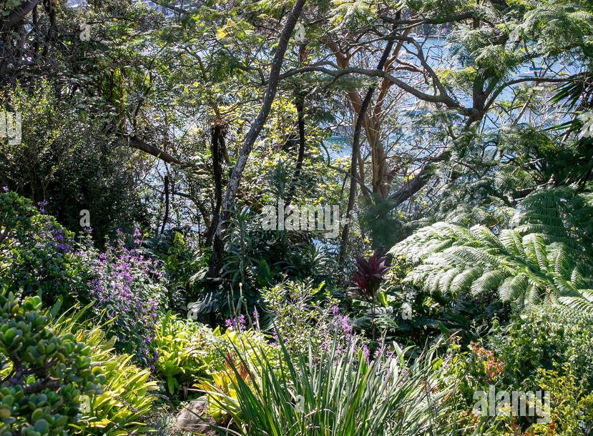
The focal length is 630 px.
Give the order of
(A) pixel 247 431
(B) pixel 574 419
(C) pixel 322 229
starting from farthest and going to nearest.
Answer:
1. (C) pixel 322 229
2. (A) pixel 247 431
3. (B) pixel 574 419

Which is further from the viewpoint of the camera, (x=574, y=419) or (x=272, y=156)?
(x=272, y=156)

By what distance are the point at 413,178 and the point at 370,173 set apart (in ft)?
8.13

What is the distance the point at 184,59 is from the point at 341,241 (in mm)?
3669

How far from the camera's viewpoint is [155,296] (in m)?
4.97

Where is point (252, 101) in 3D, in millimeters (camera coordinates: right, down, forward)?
(-611, -1608, 8855)

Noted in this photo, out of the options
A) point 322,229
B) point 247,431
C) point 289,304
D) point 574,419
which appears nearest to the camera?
point 574,419

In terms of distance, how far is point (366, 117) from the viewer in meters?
10.4

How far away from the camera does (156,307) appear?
16.2ft

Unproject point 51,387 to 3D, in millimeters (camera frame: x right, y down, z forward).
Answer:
(-791, 550, 2027)

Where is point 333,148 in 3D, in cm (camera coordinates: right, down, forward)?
(58, -107, 987)

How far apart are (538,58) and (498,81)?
0.49 meters

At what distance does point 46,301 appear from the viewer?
166 inches

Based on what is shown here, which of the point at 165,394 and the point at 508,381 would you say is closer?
the point at 508,381

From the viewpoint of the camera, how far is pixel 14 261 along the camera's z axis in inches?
158

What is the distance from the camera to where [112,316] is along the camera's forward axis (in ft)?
14.3

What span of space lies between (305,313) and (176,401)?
43.1 inches

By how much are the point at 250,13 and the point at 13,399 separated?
7.50 metres

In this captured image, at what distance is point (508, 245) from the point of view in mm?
4926

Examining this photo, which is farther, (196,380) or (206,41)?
(206,41)

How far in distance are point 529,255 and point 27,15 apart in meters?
7.88

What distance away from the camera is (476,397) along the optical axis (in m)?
3.28

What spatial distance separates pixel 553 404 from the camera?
2902 mm
